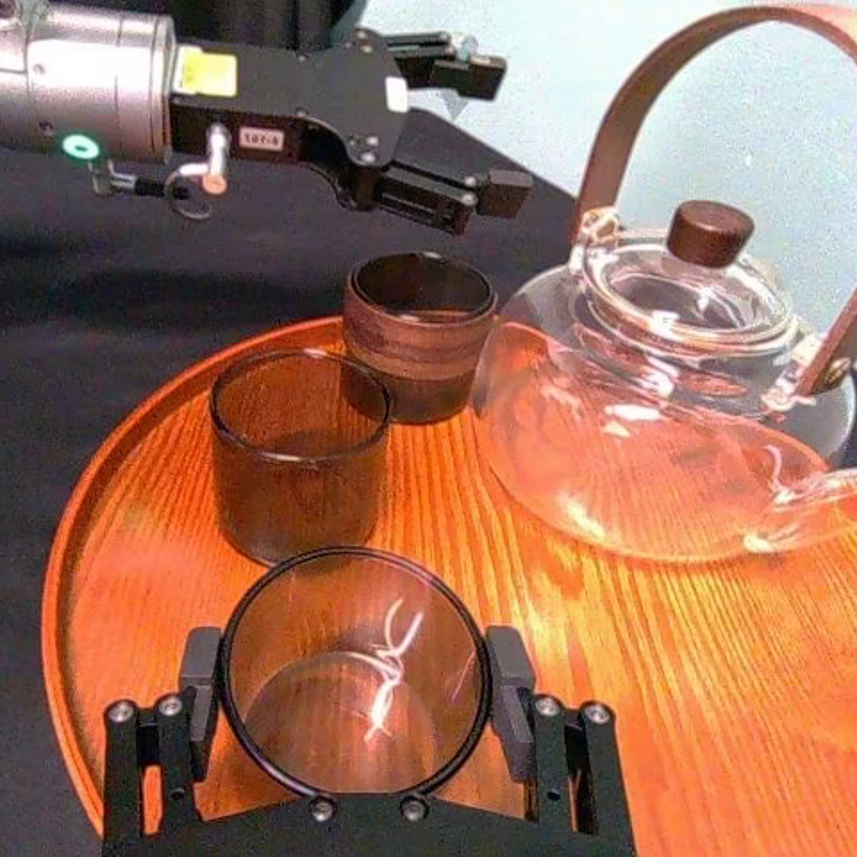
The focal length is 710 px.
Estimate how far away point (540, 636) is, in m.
0.25
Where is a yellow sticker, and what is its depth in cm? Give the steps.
Position in the image: (204, 72)
Edge pixels: (177, 69), (235, 74)
Apparent size = sqrt((235 - 177)**2 + (74 - 69)**2) = 58 px
True size ~ 2.5 cm
Distance = focal length * true size / apparent size = 710 * 2.5 / 58 = 30.6 cm
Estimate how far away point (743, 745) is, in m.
0.22
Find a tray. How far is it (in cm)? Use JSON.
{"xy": [747, 670], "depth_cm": 24.4}
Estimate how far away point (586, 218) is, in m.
0.30
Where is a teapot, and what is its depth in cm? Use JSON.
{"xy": [659, 409], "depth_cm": 24.9}
